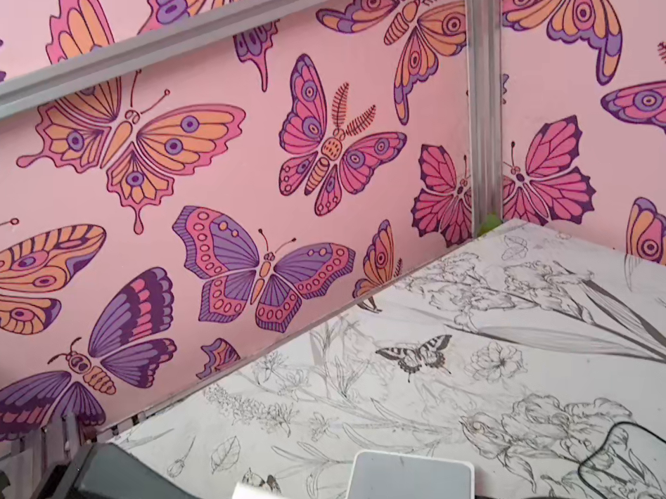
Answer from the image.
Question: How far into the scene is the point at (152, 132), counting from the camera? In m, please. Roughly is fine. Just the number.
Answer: 0.56

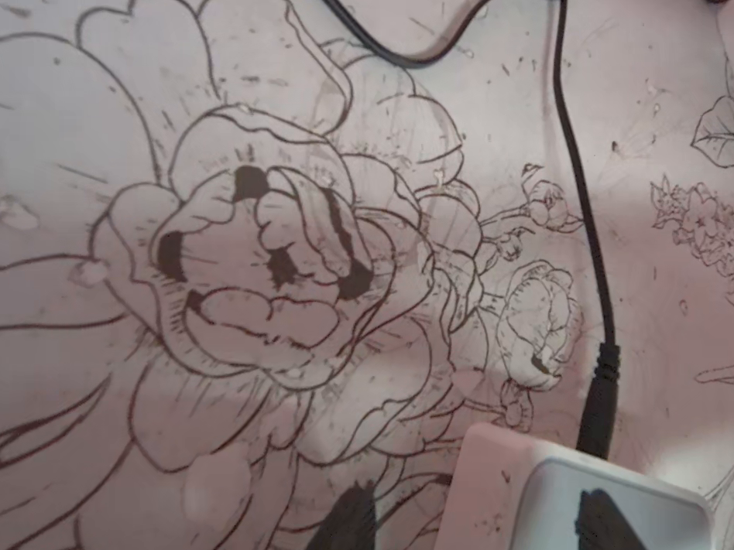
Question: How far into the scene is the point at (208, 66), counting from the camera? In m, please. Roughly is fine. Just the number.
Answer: 0.11

